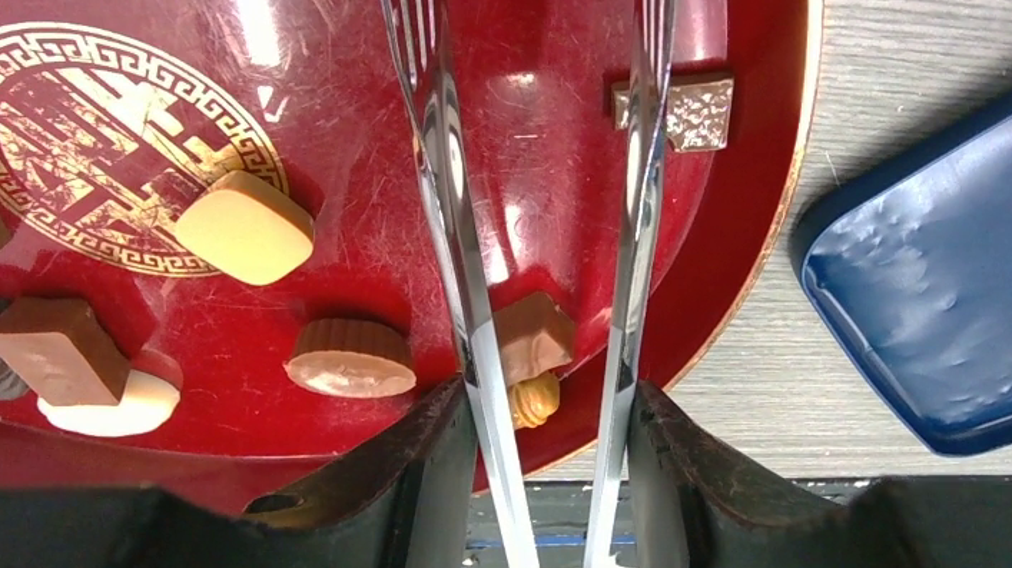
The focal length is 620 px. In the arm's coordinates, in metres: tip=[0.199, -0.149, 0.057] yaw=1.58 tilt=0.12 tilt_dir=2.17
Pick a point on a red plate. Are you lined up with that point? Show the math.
Red plate: pixel (146, 79)
Going straight down, the gripper lands at: (534, 266)
Error right in the image ≈ -0.081 m
Error up in the image ≈ 0.061 m
Image right, in the arm's axes = (cos(yaw), sin(yaw)) = (cos(1.58), sin(1.58)) = (-0.009, 1.000)
Image up, in the arm's axes = (-sin(yaw), cos(yaw)) = (-1.000, -0.009)
Move = error right × image right + error up × image up = -0.081 × (-0.009, 1.000) + 0.061 × (-1.000, -0.009) = (-0.060, -0.082) m
New position = tip + move = (0.199, -0.149) + (-0.060, -0.082) = (0.139, -0.231) m
Length of the move = √((-0.060)² + (-0.082)²) = 0.102 m
Lined up (within 0.02 m)? 0.102 ≥ 0.02, so no
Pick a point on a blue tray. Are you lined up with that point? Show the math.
Blue tray: pixel (976, 255)
Going straight down, the gripper lands at: (534, 266)
Error right in the image ≈ 0.137 m
Error up in the image ≈ -0.003 m
Image right, in the arm's axes = (cos(yaw), sin(yaw)) = (cos(1.58), sin(1.58)) = (-0.009, 1.000)
Image up, in the arm's axes = (-sin(yaw), cos(yaw)) = (-1.000, -0.009)
Move = error right × image right + error up × image up = 0.137 × (-0.009, 1.000) + (-0.003) × (-1.000, -0.009) = (0.002, 0.137) m
New position = tip + move = (0.199, -0.149) + (0.002, 0.137) = (0.201, -0.012) m
Length of the move = √(0.002² + 0.137²) = 0.137 m
Lined up (within 0.02 m)? 0.137 ≥ 0.02, so no
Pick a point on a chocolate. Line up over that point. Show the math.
Chocolate: pixel (50, 339)
Going straight down, the gripper lands at: (534, 266)
Error right in the image ≈ -0.132 m
Error up in the image ≈ -0.004 m
Image right, in the arm's axes = (cos(yaw), sin(yaw)) = (cos(1.58), sin(1.58)) = (-0.009, 1.000)
Image up, in the arm's axes = (-sin(yaw), cos(yaw)) = (-1.000, -0.009)
Move = error right × image right + error up × image up = -0.132 × (-0.009, 1.000) + (-0.004) × (-1.000, -0.009) = (0.005, -0.132) m
New position = tip + move = (0.199, -0.149) + (0.005, -0.132) = (0.204, -0.281) m
Length of the move = √(0.005² + (-0.132)²) = 0.132 m
Lined up before moving (within 0.02 m)? 0.132 ≥ 0.02, so no
